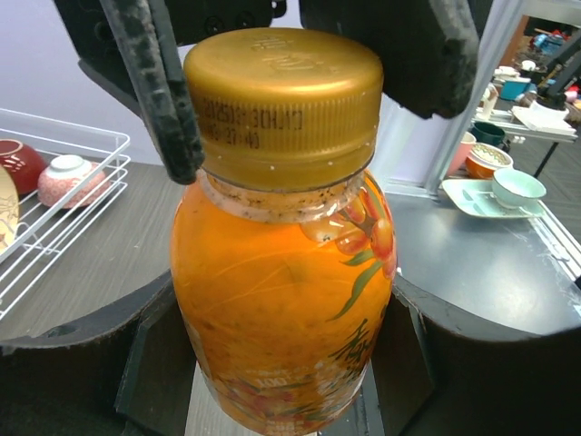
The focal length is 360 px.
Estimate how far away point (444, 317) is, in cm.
8.2
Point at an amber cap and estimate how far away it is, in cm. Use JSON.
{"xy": [287, 99], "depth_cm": 5.9}
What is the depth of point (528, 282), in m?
0.65
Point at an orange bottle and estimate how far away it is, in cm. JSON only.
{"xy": [283, 241], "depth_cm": 7.6}
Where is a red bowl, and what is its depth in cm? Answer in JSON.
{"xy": [24, 165], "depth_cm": 60.3}
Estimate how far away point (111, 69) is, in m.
0.09
